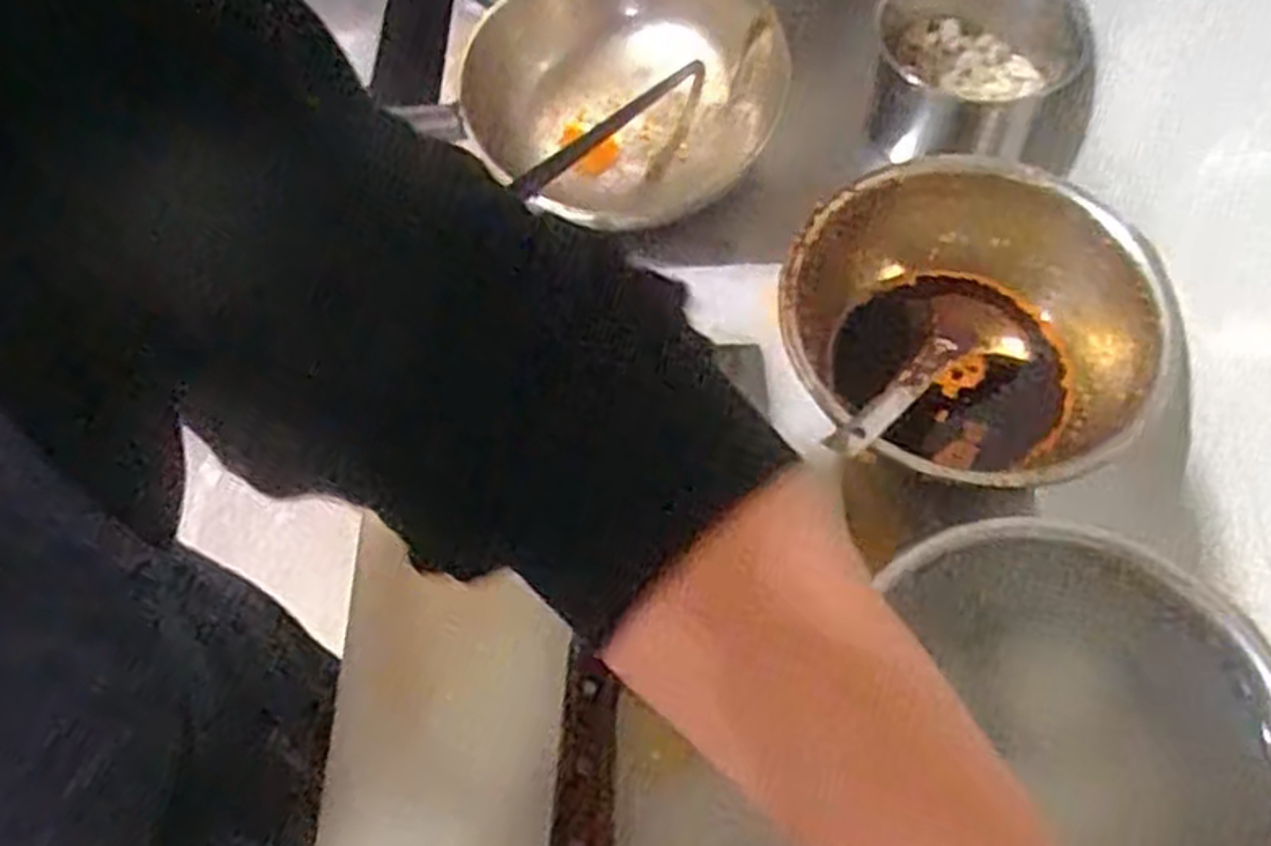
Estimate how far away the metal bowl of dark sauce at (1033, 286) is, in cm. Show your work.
Edge pixels: (778, 323), (1176, 323)
True size ≈ 23.6 cm
Size in pixels = 1176 − 778 = 398 px
Focal length ≈ 1060 px
Depth = focal length × true size ÷ size in pixels = 1060 × 23.6 ÷ 398 = 62.9 cm
